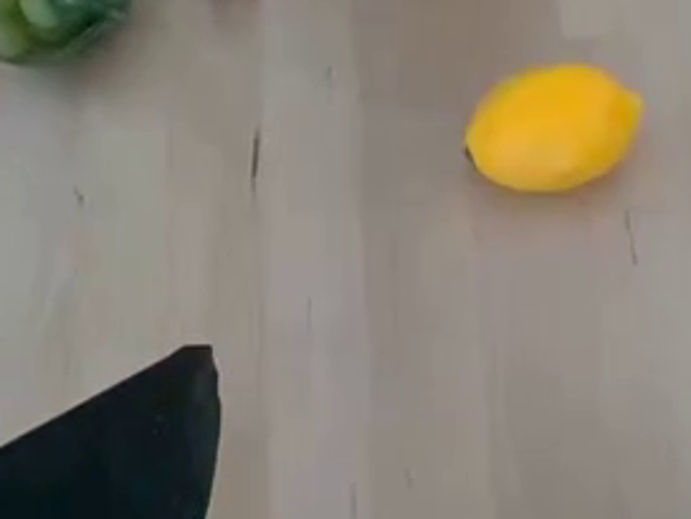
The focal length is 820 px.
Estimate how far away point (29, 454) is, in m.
0.072
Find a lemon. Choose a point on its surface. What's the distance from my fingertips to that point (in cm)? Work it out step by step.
Where the fingertips would meet: at (512, 386), depth ≈ 10.9 cm
Lemon: at (555, 132), depth ≈ 31.7 cm
Forward = object depth - fingertip depth = 31.7 - 10.9 = 20.8 cm
Right of the fingertips ≈ 3.7 cm
Down from the fingertips ≈ -6.2 cm
Distance = √(forward² + right² + down²) = √(20.8² + 3.7² + (-6.2)²) = 22.0 cm
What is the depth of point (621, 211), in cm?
34.7
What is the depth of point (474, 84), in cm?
36.9
